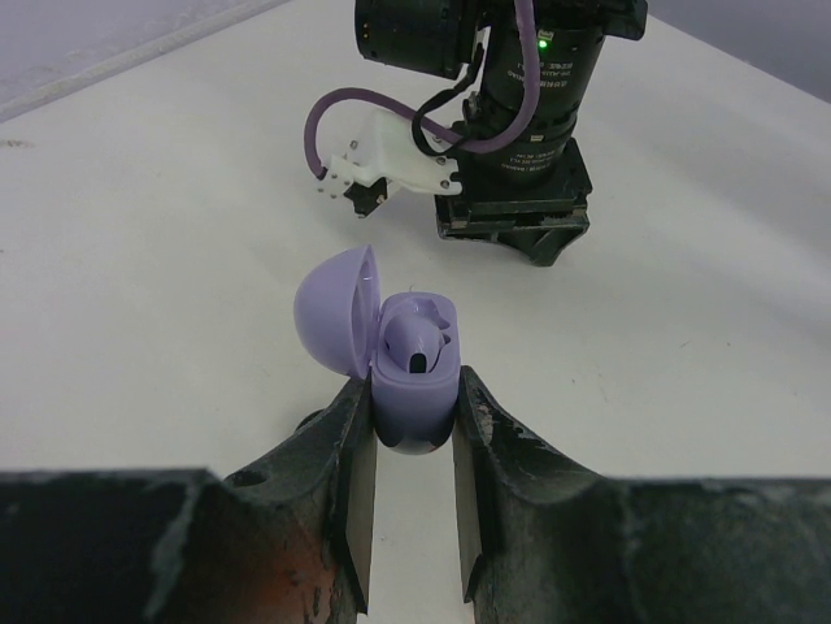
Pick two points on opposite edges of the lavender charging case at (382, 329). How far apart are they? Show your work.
Actual size ≈ 4.6 cm
Endpoints: (326, 261), (453, 416)
Size in the image = √((453 - 326)² + (416 - 261)²) = 200 px
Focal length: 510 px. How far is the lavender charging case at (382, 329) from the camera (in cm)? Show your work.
Distance = focal length · actual size / size in the image = 510 · 4.6 / 200 = 11.7 cm
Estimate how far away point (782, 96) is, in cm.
54.4
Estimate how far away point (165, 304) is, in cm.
37.1
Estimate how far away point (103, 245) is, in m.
0.395
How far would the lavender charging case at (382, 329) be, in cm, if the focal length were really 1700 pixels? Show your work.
Distance = focal length · actual size / size in the image = 1700 · 4.6 / 200 = 39.1 cm
